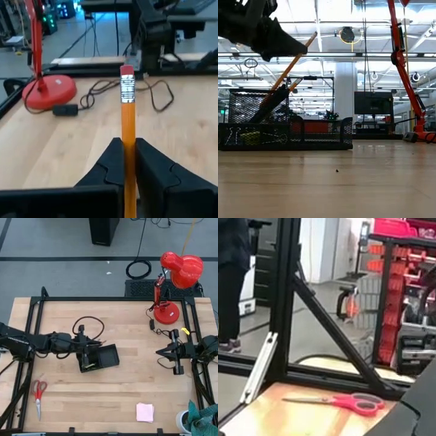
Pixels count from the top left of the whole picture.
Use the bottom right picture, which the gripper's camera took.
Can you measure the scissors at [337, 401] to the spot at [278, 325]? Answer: Close to 7.7 inches.
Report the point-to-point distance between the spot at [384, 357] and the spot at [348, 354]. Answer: 74.9 inches
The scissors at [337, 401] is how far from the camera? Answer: 28.0 inches or so.
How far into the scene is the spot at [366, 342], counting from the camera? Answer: The depth is 113.1 inches.
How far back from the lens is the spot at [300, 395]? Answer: That's 29.1 inches.
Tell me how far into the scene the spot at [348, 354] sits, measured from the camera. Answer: The camera is 29.8 inches from the spot at [348, 354].
